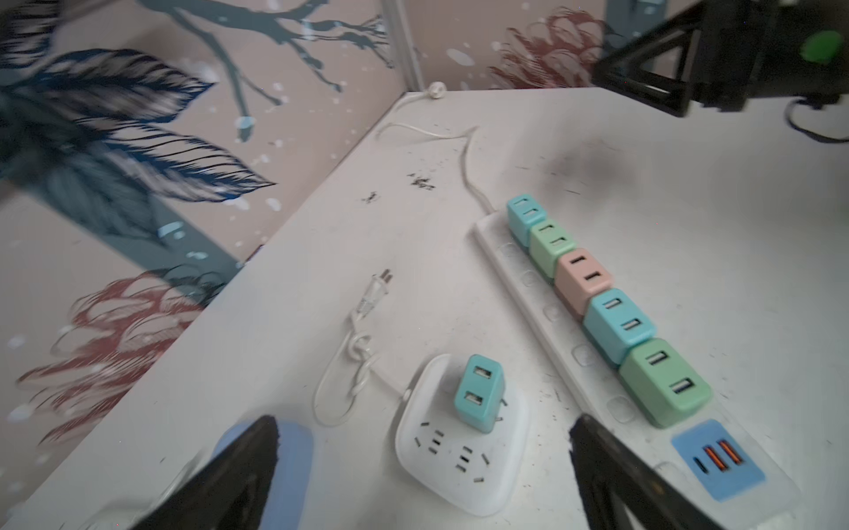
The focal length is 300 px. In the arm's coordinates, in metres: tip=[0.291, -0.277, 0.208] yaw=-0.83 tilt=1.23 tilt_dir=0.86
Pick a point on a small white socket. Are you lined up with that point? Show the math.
Small white socket: at (460, 478)
Going straight down, the gripper lands at: (495, 501)
Offset right in the image: about -0.026 m
Offset up in the image: about 0.014 m
Image right, in the arm's axes = (cos(yaw), sin(yaw)) = (cos(-0.83), sin(-0.83)) = (0.675, -0.738)
Image up, in the arm's axes = (-sin(yaw), cos(yaw)) = (0.738, 0.675)
Move = offset right * image right + offset up * image up = -0.026 * (0.675, -0.738) + 0.014 * (0.738, 0.675) = (-0.007, 0.029) m
Goal = tip + move = (0.291, -0.277) + (-0.007, 0.029) = (0.284, -0.248) m
Distance to move = sqrt((-0.007)^2 + 0.029^2) = 0.030 m
Lined up (within 0.02 m)? 0.030 >= 0.02, so no
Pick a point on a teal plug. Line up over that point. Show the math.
Teal plug: at (478, 395)
Going straight down, the gripper lands at: (495, 501)
Offset right in the image: about 0.006 m (measured in the arm's xy plane; from this camera angle, the point appears left of the landing spot)
Offset up in the image: about 0.049 m
Image right, in the arm's axes = (cos(yaw), sin(yaw)) = (cos(-0.83), sin(-0.83)) = (0.675, -0.738)
Image up, in the arm's axes = (-sin(yaw), cos(yaw)) = (0.738, 0.675)
Move = offset right * image right + offset up * image up = 0.006 * (0.675, -0.738) + 0.049 * (0.738, 0.675) = (0.040, 0.029) m
Goal = tip + move = (0.291, -0.277) + (0.040, 0.029) = (0.331, -0.248) m
Distance to move = sqrt(0.040^2 + 0.029^2) = 0.049 m
Lined up to begin with (within 0.02 m)? 0.049 >= 0.02, so no
